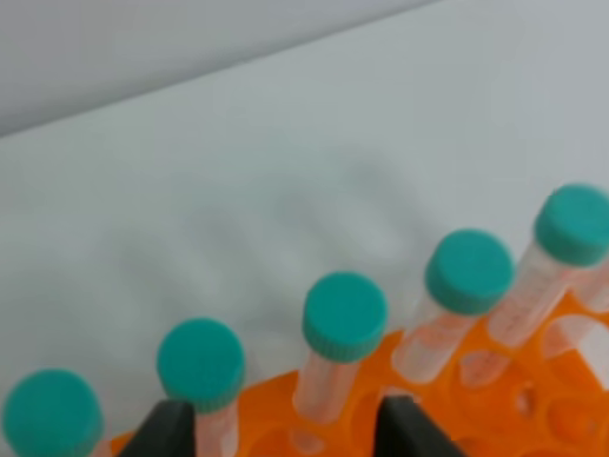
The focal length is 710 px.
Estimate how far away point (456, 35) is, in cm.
35.8
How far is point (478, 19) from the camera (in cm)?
36.5
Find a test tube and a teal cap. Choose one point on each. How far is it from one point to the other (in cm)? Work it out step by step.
Test tube: pixel (470, 265), depth ≈ 17.4 cm
Teal cap: pixel (200, 353), depth ≈ 15.6 cm
Gap across the image ≈ 6.7 cm
Depth gap = 17.4 - 15.6 = 1.8 cm
Total distance = √(gap across the image² + depth gap²) = √(6.7² + 1.8²) = 6.9 cm
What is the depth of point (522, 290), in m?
0.21
